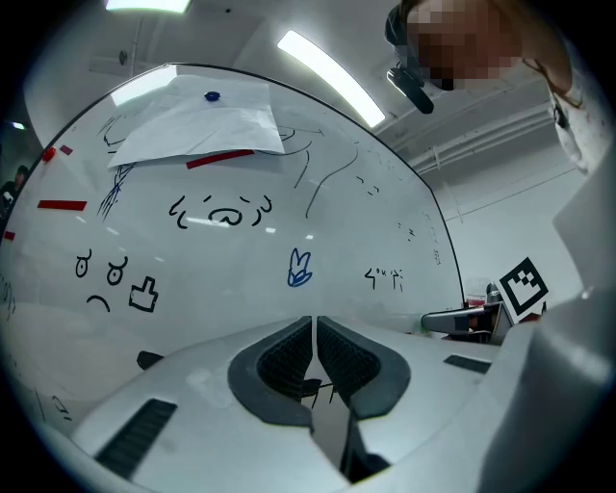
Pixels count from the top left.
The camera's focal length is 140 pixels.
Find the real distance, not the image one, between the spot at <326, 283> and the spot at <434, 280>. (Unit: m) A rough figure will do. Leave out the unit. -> 0.31
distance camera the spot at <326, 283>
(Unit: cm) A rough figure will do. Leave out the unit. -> 14
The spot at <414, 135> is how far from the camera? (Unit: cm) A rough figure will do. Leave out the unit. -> 160
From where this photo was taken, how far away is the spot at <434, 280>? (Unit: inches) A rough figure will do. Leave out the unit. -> 11
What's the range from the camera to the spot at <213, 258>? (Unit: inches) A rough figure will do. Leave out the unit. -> 4
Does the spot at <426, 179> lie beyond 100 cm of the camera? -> Yes
